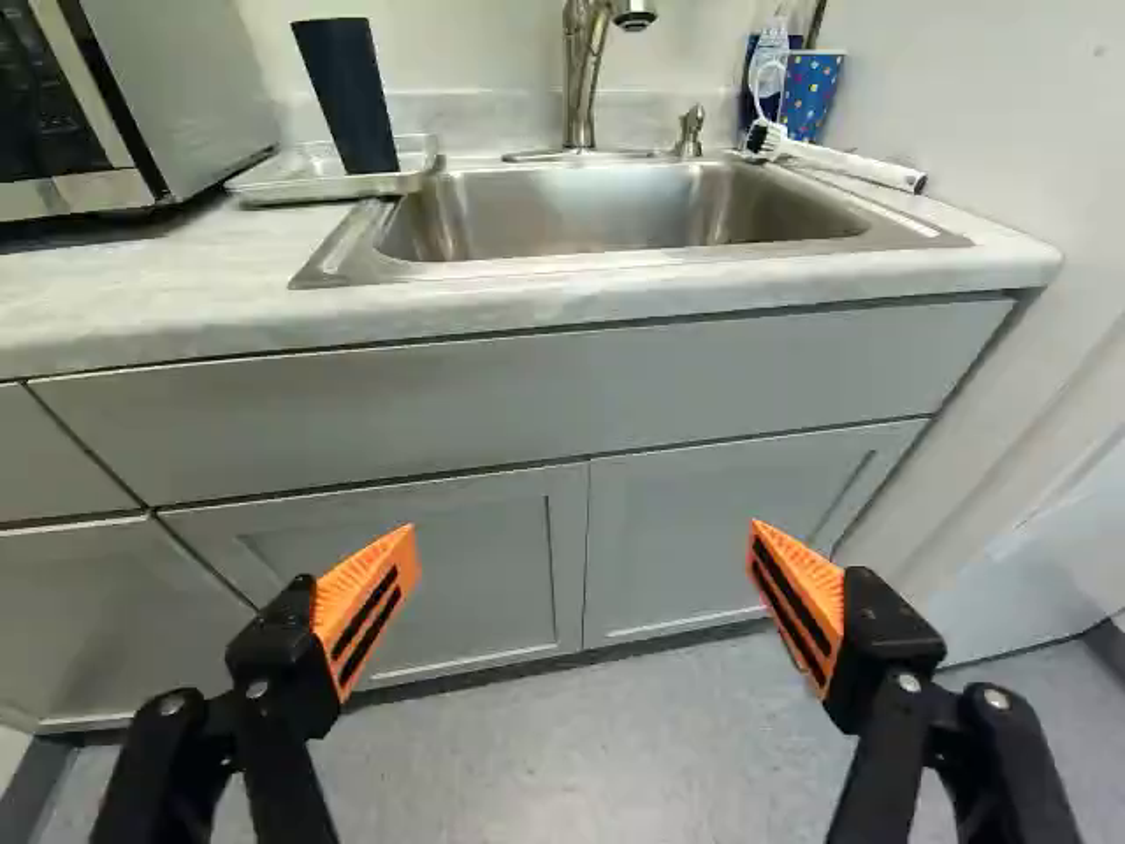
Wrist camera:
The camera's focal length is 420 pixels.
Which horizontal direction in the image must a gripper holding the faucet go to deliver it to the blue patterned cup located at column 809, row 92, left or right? right
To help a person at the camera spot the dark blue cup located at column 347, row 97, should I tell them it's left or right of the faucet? left
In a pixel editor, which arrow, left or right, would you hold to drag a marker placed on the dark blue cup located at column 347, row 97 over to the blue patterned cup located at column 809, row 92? right
